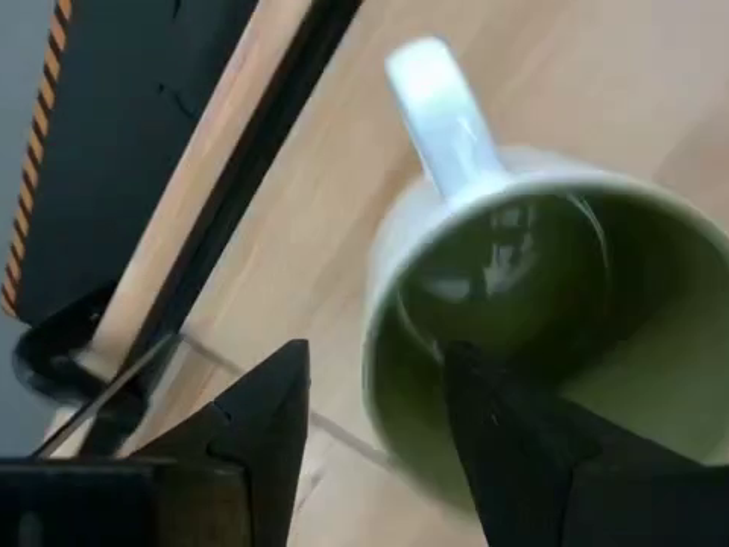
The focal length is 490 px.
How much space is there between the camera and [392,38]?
0.589 feet

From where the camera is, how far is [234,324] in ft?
0.715

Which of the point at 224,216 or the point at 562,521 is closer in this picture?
the point at 562,521

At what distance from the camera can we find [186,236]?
0.788 feet

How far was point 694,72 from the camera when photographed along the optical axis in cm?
17.7

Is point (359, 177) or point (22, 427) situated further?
point (22, 427)

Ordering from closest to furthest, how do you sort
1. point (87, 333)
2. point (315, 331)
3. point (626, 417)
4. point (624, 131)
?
point (626, 417) < point (624, 131) < point (315, 331) < point (87, 333)

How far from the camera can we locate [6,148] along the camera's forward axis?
113.2 cm

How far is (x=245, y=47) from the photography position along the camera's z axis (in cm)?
21.7

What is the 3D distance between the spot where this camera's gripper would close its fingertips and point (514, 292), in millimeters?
101

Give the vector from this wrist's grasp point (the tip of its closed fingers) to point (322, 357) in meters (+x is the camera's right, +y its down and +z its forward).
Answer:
(-0.023, 0.018, 0.110)

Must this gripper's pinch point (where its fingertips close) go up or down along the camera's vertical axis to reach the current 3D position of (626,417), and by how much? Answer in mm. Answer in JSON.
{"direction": "down", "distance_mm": 24}

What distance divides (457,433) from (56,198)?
129.1 cm

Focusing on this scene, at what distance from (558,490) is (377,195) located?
146 millimetres

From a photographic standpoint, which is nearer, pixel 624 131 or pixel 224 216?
pixel 624 131

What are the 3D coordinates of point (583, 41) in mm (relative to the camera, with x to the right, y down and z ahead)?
(77, -81, 176)

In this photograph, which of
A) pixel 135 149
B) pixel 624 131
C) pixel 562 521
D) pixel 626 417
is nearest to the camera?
pixel 562 521

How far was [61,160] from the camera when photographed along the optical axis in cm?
109.6

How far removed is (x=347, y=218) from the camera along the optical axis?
20.0cm

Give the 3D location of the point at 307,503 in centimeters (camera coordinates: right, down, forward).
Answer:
(-3.6, 14.3, 30.2)

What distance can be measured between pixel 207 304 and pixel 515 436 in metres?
0.169

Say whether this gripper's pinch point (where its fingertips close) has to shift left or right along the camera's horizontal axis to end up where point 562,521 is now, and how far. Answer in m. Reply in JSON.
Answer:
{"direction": "right", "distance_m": 0.021}

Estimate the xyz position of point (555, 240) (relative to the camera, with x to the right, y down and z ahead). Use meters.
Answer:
(0.071, -0.012, 0.187)

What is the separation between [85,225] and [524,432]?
128.1cm

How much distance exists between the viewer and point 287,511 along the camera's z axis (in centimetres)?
8.1

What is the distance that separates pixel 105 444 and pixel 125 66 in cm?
97.1

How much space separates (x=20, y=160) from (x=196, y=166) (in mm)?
1195
